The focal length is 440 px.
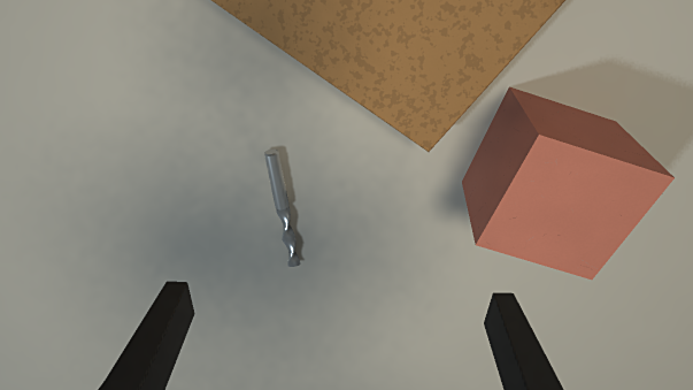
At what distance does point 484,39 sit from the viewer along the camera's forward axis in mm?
186

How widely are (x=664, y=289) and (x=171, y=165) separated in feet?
1.026

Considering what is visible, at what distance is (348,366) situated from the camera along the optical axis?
34.7 cm

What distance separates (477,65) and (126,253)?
25.9cm

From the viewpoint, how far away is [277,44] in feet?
0.644

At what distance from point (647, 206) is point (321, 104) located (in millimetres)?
157

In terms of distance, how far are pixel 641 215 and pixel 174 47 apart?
9.14 inches

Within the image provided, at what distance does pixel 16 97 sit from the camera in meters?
0.254

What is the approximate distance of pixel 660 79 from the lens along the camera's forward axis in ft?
0.689

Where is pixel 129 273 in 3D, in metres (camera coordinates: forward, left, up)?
(0.319, 0.156, -0.056)

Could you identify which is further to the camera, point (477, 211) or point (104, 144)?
point (104, 144)

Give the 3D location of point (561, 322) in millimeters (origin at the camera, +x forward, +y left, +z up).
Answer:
(299, -145, -86)

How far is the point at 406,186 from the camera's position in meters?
0.256

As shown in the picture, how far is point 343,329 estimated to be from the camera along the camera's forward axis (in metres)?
0.326

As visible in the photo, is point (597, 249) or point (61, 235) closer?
point (597, 249)

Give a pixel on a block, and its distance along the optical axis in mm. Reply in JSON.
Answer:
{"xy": [559, 184], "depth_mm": 181}

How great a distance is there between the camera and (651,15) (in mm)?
196

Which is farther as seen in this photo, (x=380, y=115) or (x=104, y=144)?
(x=104, y=144)
